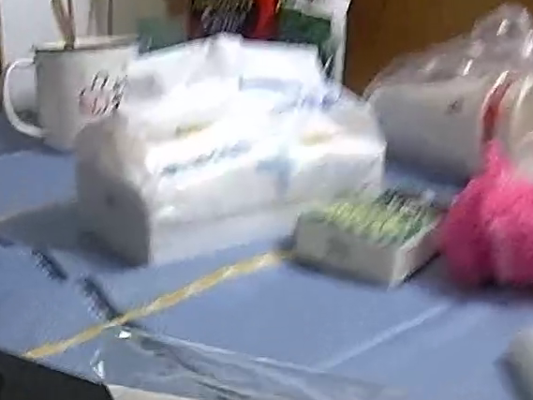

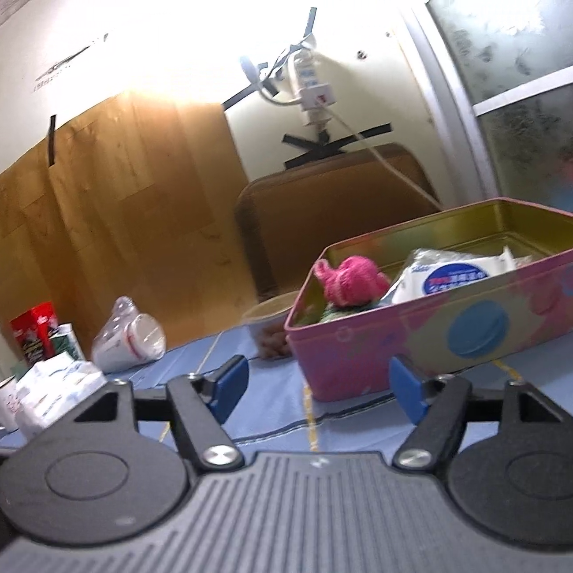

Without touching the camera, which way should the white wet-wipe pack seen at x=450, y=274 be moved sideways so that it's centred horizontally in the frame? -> Left
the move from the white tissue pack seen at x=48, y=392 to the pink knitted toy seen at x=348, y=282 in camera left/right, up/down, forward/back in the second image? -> Right 0.407m; up 0.153m; forward 0.026m
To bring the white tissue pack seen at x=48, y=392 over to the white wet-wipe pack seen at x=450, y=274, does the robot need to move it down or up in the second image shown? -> Up
